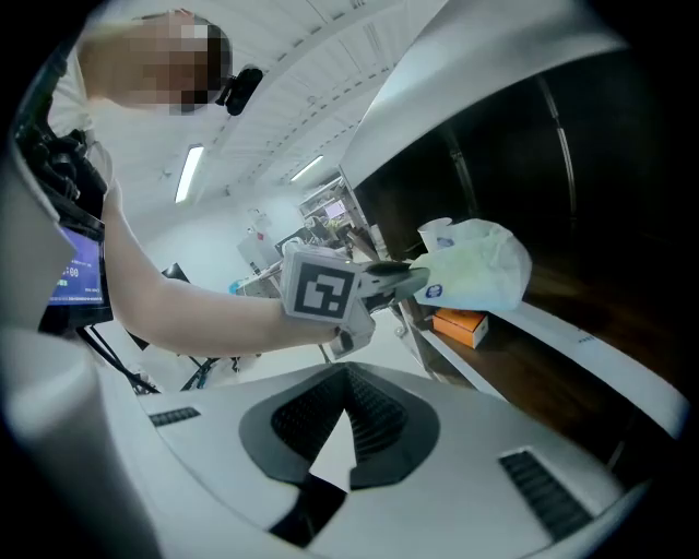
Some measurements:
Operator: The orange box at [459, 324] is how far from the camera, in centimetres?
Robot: 42.8
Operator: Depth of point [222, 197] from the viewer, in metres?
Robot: 3.012
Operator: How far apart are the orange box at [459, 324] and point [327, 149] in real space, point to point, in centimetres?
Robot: 462.2
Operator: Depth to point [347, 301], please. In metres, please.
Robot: 0.153
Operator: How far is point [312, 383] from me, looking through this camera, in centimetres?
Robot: 7.6
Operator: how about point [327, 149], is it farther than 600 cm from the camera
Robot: nope
